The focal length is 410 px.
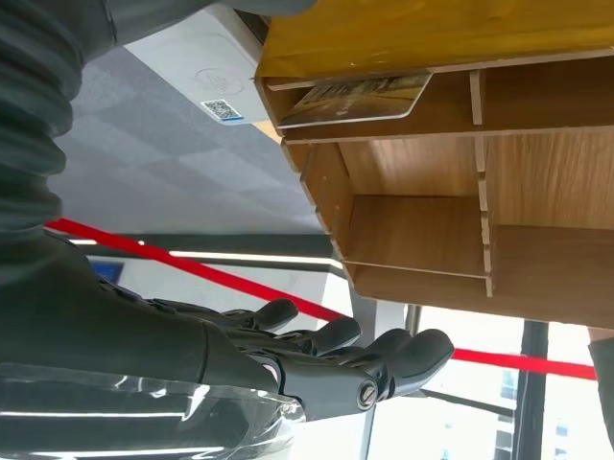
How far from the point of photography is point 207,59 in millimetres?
254

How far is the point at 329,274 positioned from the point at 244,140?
4.841ft

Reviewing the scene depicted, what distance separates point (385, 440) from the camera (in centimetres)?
351.9

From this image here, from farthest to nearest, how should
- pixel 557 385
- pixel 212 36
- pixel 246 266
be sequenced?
pixel 246 266
pixel 557 385
pixel 212 36

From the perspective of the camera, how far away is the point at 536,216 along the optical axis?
264 millimetres

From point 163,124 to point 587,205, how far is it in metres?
2.222

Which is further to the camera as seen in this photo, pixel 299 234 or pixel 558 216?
pixel 299 234

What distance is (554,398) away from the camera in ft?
9.486

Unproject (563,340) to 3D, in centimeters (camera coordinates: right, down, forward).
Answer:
(199.3, 86.1, 303.3)

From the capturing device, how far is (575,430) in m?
2.762

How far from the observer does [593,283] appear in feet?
0.797

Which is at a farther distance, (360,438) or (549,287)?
(360,438)

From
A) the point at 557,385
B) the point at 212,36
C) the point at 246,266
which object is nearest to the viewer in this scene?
the point at 212,36

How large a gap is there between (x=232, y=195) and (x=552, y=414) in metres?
2.826

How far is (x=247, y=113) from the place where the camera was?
303 mm

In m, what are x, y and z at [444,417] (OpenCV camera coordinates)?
(1.139, 1.553, 3.306)

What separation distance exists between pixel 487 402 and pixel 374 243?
135.53 inches

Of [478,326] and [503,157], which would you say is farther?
[478,326]

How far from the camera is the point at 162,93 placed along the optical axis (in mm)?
1923

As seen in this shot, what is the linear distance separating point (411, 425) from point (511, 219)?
3663mm

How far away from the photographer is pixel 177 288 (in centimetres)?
408.3

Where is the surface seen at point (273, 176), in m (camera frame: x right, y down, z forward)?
(-0.196, -0.324, 2.546)

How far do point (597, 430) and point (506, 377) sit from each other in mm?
673
